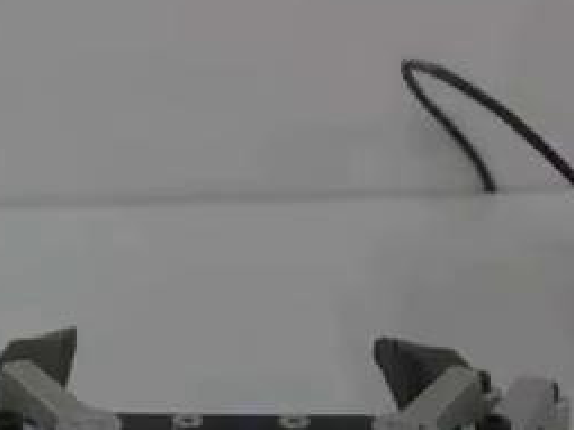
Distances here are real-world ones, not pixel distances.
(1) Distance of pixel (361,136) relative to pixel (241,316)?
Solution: I'd say 18.7 centimeters.
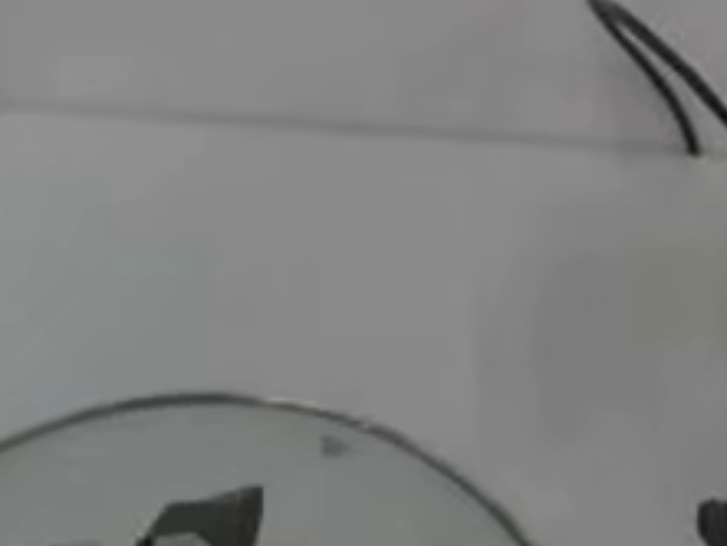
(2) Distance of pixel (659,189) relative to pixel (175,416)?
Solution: I'd say 33.9 centimeters.
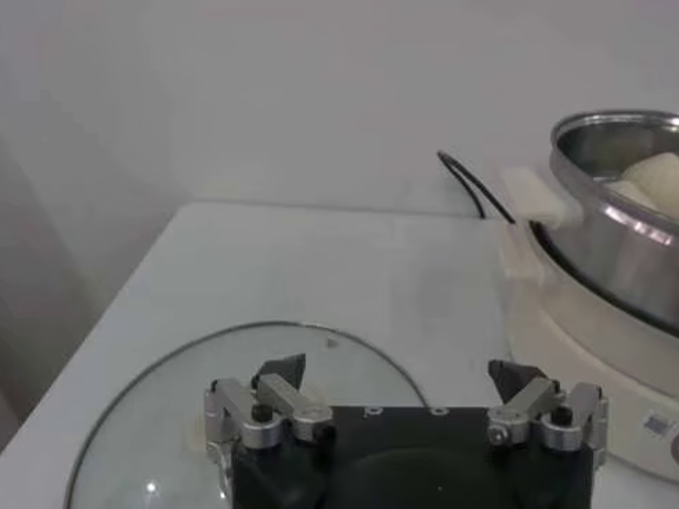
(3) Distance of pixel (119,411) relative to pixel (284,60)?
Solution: I'd say 43.5 centimeters.
